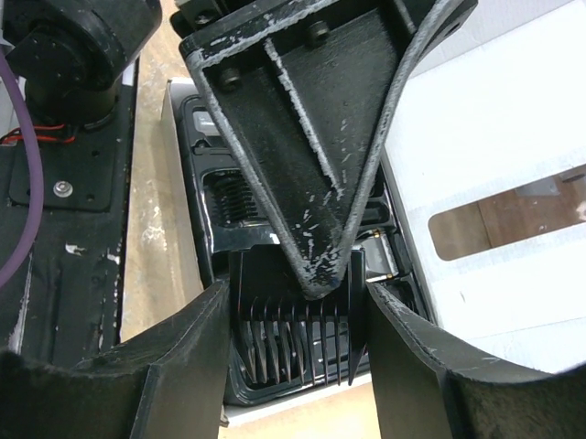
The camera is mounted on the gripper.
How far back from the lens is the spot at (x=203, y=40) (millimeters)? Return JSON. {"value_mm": 110}
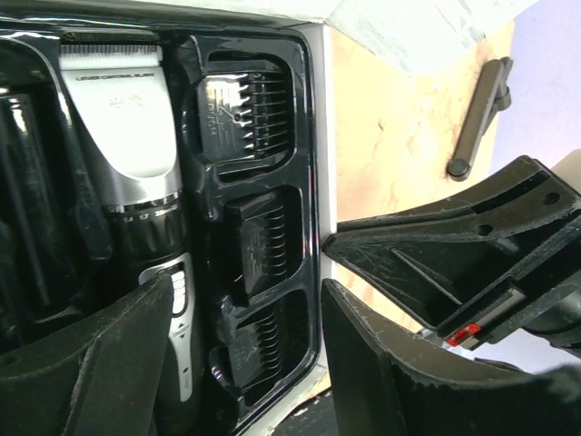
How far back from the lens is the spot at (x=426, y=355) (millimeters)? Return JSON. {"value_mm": 78}
